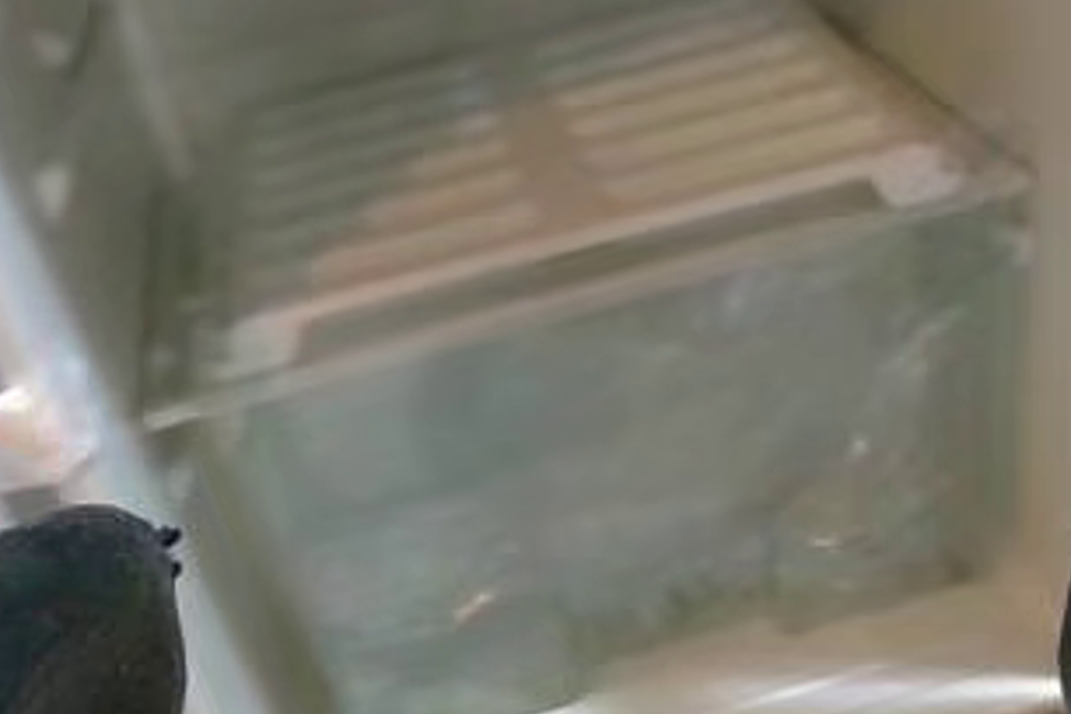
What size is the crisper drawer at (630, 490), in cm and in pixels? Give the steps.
True size: about 36.7 cm
Opposite edges: (249, 603), (1014, 377)
Apparent size = sqrt((1014 - 249)^2 + (603 - 377)^2) = 798 px
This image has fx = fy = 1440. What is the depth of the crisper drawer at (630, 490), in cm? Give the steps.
Depth = focal length * true size / apparent size = 1440 * 36.7 / 798 = 66.2 cm
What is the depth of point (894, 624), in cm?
71.7
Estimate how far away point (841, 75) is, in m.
0.654
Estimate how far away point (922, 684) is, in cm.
68.6
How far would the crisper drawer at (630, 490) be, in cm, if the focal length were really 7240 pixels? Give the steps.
Depth = focal length * true size / apparent size = 7240 * 36.7 / 798 = 333.0 cm
